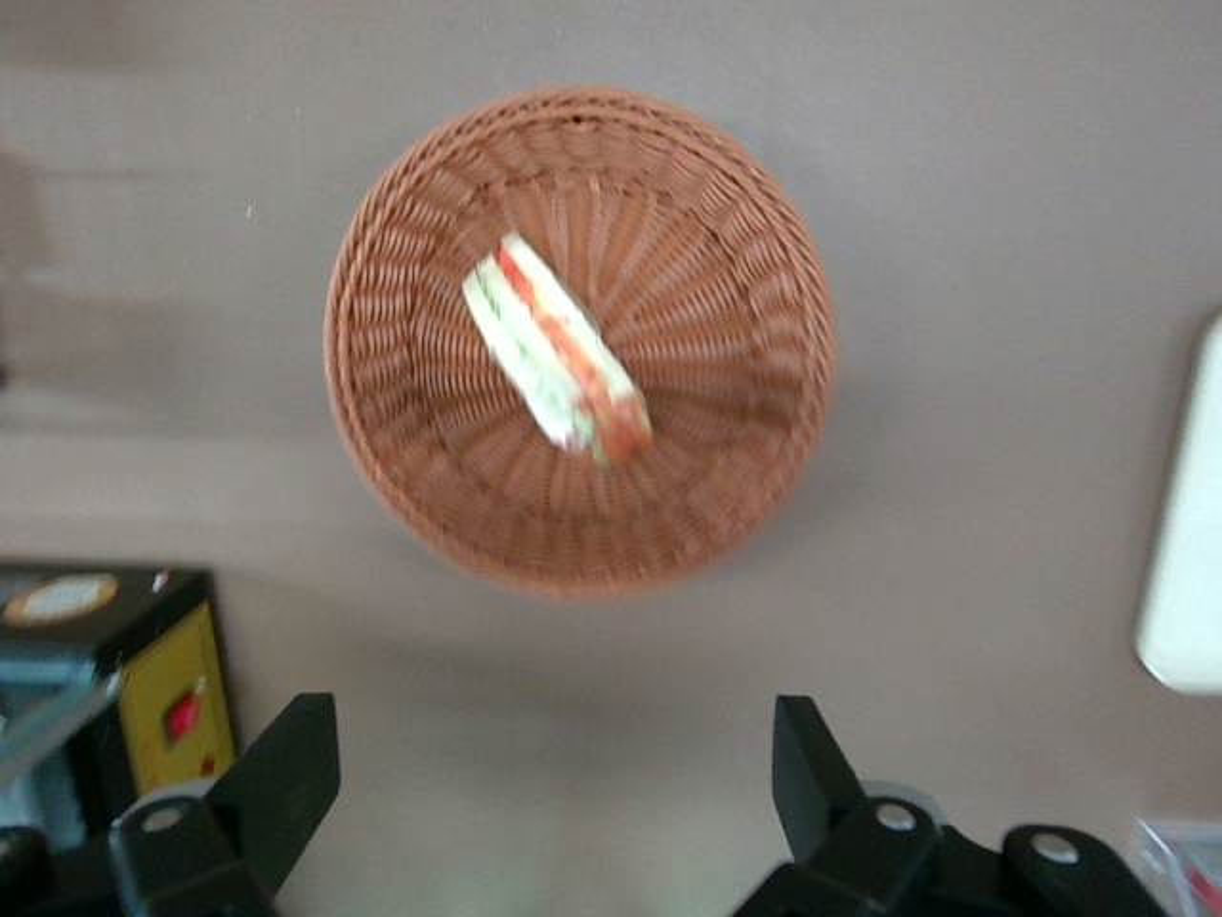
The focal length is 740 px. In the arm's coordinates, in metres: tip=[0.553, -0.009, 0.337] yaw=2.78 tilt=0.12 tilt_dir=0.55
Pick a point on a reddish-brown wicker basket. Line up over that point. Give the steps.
Reddish-brown wicker basket: pixel (680, 243)
Where the gripper would land: (620, 461)
Gap right in the image ≈ 0.030 m
Gap up in the image ≈ 0.109 m
Image right, in the arm's axes = (cos(yaw), sin(yaw)) = (cos(2.78), sin(2.78)) = (-0.935, 0.354)
Image up, in the arm's axes = (-sin(yaw), cos(yaw)) = (-0.354, -0.935)
Move = gap right * image right + gap up * image up = 0.030 * (-0.935, 0.354) + 0.109 * (-0.354, -0.935) = (-0.067, -0.091) m
Target = tip + move = (0.553, -0.009) + (-0.067, -0.091) = (0.486, -0.100) m
Distance to move = sqrt((-0.067)^2 + (-0.091)^2) = 0.113 m
Lined up to begin with (within 0.02 m)? 0.113 >= 0.02, so no
